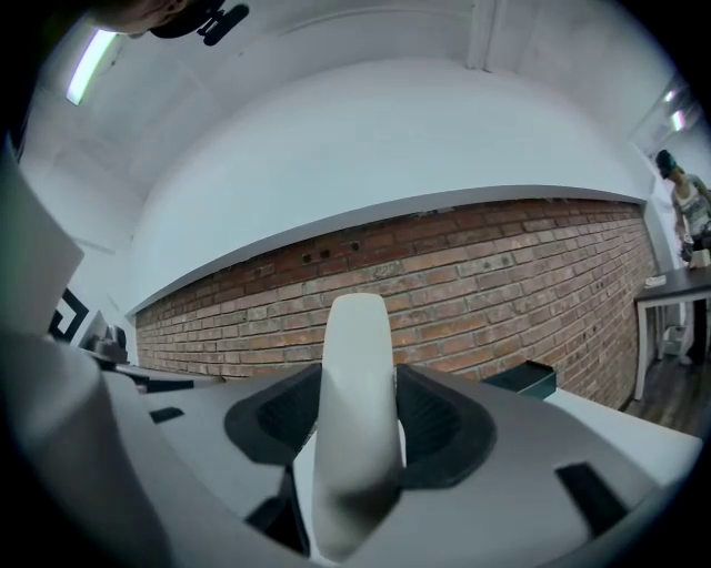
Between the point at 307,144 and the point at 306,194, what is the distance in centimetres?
31.3

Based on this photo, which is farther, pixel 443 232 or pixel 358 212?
pixel 443 232

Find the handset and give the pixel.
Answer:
(356,401)

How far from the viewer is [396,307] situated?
55.1 cm

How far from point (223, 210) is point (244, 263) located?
0.274 metres

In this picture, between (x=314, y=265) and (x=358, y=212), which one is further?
(x=314, y=265)

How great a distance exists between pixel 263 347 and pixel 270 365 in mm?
77

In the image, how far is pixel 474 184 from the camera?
436 millimetres

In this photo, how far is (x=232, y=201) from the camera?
24.31 inches

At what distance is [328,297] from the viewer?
1.966 feet

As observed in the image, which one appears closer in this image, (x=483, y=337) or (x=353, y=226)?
(x=483, y=337)

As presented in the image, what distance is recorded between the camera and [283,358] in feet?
1.917

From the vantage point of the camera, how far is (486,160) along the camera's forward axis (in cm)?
44.6

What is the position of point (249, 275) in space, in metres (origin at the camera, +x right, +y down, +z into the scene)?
(-0.497, -0.034, 0.685)

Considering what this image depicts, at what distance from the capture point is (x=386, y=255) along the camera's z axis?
592mm

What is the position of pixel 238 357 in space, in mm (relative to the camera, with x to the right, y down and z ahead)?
(-540, 335, 622)

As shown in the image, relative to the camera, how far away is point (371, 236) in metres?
0.614

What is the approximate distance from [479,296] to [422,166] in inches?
19.06
